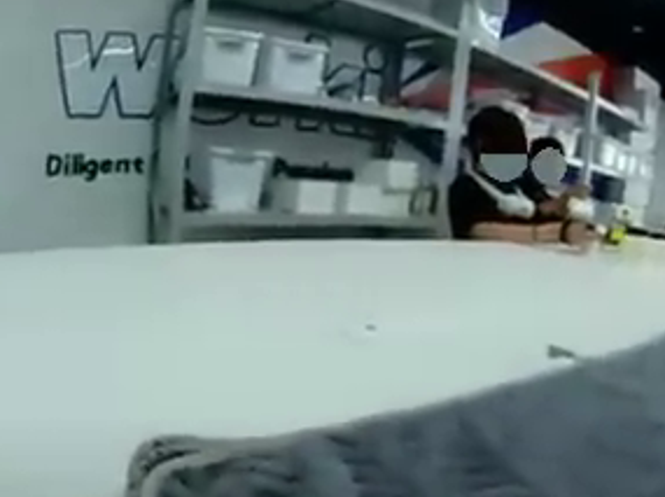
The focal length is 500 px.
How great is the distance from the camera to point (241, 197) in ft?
7.700

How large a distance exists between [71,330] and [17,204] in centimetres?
217.8

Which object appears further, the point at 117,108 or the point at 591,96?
the point at 591,96

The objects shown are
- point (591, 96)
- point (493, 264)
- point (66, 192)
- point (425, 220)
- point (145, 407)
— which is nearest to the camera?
point (145, 407)

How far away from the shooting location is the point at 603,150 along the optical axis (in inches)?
144.60

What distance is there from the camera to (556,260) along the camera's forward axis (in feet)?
3.853

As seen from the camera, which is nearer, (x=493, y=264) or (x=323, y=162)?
(x=493, y=264)

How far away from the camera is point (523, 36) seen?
3.862 metres

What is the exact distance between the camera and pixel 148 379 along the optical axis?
1.109 feet

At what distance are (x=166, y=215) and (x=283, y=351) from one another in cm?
217.8

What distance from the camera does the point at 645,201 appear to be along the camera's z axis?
460.3cm

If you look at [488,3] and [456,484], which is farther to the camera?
[488,3]

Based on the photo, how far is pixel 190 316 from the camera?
1.641ft

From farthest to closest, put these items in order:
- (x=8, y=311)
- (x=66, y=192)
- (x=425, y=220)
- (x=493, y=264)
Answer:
(x=425, y=220) > (x=66, y=192) > (x=493, y=264) > (x=8, y=311)

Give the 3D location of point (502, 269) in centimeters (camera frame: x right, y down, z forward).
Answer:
(33.5, 3.8, 93.9)

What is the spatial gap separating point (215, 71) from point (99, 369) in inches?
74.56

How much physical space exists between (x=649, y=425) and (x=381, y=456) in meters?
0.193

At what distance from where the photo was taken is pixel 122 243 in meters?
2.471

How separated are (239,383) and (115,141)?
2.392 meters

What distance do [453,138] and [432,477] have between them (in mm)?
2670

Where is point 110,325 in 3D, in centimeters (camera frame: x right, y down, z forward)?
(-22.2, 6.9, 45.3)

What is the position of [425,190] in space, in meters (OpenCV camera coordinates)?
(0.531, -0.342, 2.822)

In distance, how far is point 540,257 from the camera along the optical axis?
1189 mm
